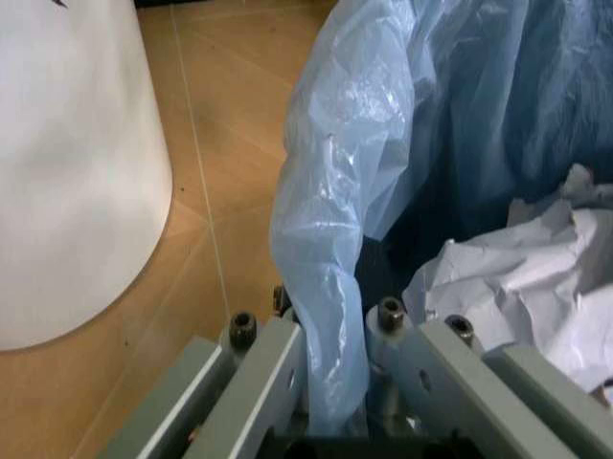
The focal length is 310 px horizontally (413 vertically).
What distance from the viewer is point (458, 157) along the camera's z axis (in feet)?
0.625

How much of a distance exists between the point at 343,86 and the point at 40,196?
0.935 ft

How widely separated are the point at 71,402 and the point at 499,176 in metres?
0.470

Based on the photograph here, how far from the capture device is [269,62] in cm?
63.5

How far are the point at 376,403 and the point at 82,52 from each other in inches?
11.15

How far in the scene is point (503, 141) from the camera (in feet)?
0.581

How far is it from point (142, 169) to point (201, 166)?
0.527ft

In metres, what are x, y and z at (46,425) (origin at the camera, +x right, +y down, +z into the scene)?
(-0.298, 0.169, 0.356)

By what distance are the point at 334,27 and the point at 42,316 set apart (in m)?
0.407

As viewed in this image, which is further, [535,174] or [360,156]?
[535,174]

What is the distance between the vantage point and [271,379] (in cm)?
7.2

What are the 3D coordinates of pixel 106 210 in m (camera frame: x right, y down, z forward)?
(-0.211, -0.016, 0.329)

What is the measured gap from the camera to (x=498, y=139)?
0.175m

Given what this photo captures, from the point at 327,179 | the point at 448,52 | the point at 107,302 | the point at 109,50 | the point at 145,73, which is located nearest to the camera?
the point at 327,179

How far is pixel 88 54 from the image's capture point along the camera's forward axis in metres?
0.247

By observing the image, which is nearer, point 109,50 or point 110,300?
point 109,50

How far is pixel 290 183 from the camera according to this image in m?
0.095

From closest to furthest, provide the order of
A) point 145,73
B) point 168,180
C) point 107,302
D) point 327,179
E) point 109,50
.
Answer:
point 327,179 < point 109,50 < point 145,73 < point 107,302 < point 168,180

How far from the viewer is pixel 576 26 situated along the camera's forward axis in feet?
0.473

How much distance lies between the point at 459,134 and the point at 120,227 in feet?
1.160

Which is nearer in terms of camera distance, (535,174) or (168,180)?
(535,174)

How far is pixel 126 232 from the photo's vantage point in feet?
1.220

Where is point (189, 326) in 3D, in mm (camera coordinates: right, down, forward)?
(-155, 97, 418)
